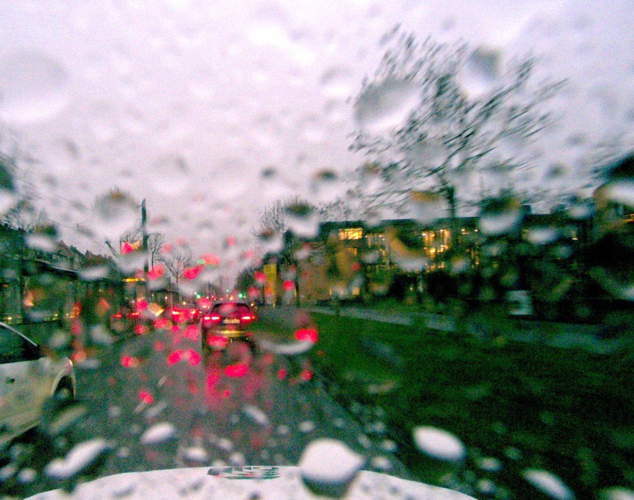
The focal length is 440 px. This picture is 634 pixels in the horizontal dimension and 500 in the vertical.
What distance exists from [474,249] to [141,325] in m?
21.0

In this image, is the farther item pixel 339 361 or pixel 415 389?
pixel 339 361

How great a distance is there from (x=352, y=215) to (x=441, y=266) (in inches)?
896

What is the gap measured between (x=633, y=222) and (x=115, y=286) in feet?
70.5

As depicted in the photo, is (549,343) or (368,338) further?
(368,338)

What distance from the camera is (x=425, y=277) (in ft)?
142

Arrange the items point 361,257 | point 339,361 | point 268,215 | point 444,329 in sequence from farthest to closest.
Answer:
point 361,257 → point 268,215 → point 444,329 → point 339,361

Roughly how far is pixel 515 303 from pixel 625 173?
8.39 meters

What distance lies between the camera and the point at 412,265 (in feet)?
145

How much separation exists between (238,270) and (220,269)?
550 millimetres

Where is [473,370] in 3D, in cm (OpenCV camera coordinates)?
(260, 209, 796)

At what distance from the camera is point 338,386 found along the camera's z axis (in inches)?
282

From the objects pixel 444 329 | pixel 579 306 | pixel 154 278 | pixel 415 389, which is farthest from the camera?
pixel 154 278

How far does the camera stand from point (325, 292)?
3077 inches

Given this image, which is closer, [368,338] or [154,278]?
[368,338]

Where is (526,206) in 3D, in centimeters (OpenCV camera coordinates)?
(1157, -222, 2811)

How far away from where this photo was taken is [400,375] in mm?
7513

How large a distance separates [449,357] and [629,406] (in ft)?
13.4

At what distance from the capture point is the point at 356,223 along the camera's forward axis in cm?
2508

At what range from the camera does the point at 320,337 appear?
51.0ft

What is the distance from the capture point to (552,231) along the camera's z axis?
26.7 metres

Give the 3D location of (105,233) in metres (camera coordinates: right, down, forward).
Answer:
(-11.75, -0.95, 22.77)

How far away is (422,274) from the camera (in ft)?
139
